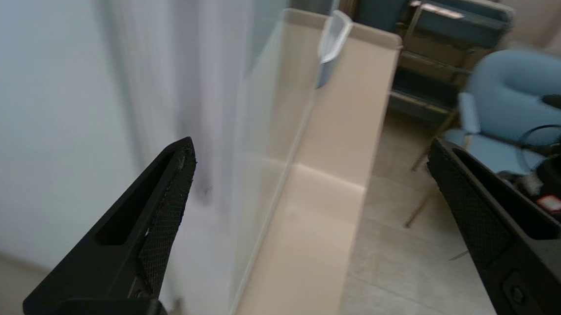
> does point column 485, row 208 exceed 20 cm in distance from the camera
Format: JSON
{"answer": false}
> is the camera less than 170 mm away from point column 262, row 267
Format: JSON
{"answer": false}
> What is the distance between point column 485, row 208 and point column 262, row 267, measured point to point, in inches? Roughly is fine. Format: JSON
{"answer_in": 11}
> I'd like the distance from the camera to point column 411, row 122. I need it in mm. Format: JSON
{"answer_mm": 2301}
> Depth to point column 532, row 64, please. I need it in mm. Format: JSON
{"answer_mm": 1248}
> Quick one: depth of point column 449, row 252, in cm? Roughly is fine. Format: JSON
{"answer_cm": 158}
